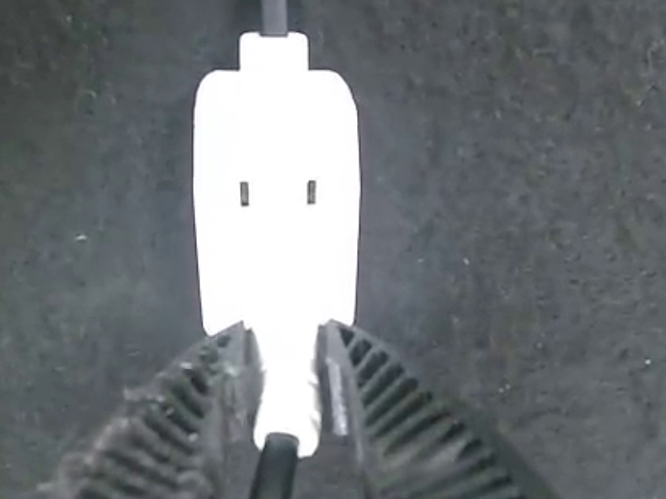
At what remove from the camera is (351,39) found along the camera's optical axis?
0.446 feet

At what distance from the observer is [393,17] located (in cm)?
13.5

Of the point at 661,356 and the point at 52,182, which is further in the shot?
the point at 661,356

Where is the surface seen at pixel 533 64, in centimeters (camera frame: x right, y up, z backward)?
(3.8, 3.5, -14.1)

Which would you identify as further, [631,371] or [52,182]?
[631,371]

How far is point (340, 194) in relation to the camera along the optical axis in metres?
0.142

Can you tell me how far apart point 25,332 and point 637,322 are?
0.134m

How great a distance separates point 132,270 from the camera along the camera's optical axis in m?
0.151

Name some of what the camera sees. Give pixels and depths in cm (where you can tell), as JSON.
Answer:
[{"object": "white plug", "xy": [286, 410]}, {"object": "white outlet socket", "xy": [278, 199], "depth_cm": 13.6}]

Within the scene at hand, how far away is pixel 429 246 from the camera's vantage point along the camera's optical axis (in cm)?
15.5

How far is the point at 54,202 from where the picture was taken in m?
0.143

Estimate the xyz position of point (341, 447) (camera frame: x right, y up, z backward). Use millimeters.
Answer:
(2, -47, -174)

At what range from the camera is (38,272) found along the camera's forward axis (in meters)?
0.149

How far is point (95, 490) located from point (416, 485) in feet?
0.127

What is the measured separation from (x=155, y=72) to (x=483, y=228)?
0.073 meters

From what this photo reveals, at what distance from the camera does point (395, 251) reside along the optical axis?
155mm

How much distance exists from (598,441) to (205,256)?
107 mm

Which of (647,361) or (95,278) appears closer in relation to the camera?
(95,278)
